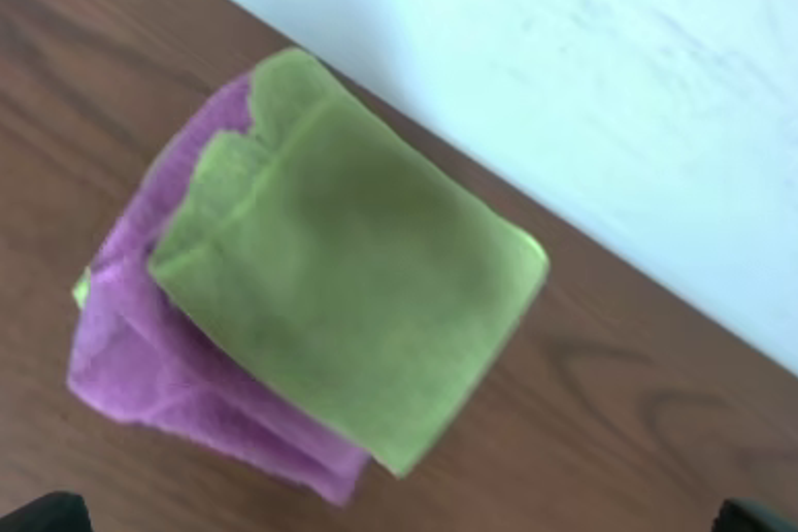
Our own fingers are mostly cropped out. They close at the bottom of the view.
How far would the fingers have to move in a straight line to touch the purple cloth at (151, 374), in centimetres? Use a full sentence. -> The distance from the fingertips to the purple cloth at (151, 374) is 22.8 cm.
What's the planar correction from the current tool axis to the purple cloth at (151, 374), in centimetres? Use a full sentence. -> Aligning the claw with the purple cloth at (151, 374) in the tool frame takes 10.7 cm to the left and 9.1 cm down.
